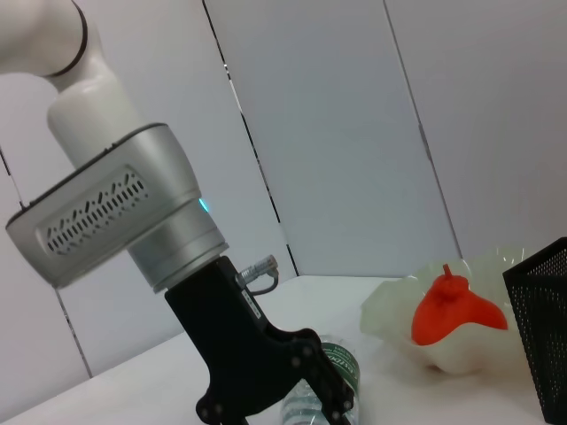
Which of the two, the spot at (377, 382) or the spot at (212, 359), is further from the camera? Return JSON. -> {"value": "spot at (377, 382)"}
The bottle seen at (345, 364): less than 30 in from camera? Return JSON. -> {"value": true}
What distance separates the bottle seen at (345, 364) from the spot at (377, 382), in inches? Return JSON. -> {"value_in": 2.9}
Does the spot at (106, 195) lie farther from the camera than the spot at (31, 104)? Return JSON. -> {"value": false}
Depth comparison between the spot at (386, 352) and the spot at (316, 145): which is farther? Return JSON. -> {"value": "spot at (316, 145)"}
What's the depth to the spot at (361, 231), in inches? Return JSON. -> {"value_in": 33.3}
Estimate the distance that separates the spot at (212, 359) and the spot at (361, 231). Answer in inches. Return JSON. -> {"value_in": 21.1}
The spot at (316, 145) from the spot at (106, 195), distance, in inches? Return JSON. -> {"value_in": 22.9}
